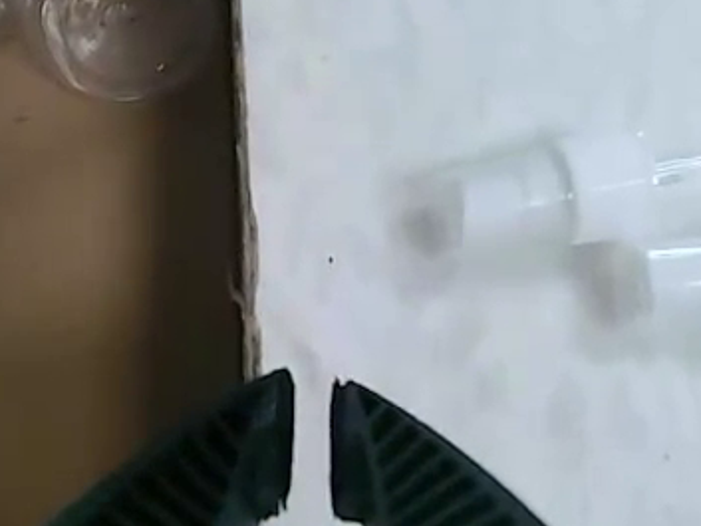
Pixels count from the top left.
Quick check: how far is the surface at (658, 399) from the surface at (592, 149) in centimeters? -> Approx. 5.5 cm
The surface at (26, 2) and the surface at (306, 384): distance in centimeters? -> Approx. 11.5 cm
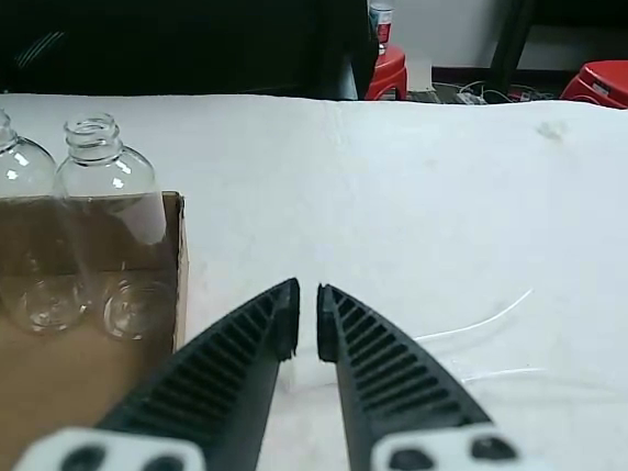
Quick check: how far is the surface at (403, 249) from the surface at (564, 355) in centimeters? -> Approx. 10.9 cm
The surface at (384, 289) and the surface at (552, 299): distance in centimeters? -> Approx. 10.1 cm
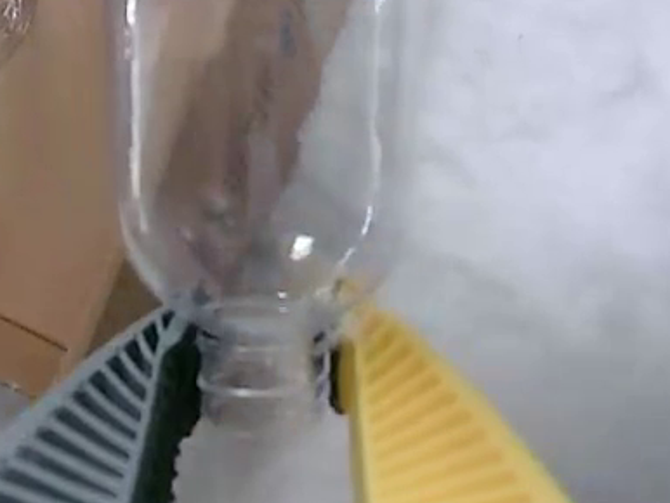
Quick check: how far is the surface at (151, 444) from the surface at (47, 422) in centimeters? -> Approx. 1.3 cm
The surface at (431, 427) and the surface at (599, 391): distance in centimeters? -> Approx. 8.9 cm
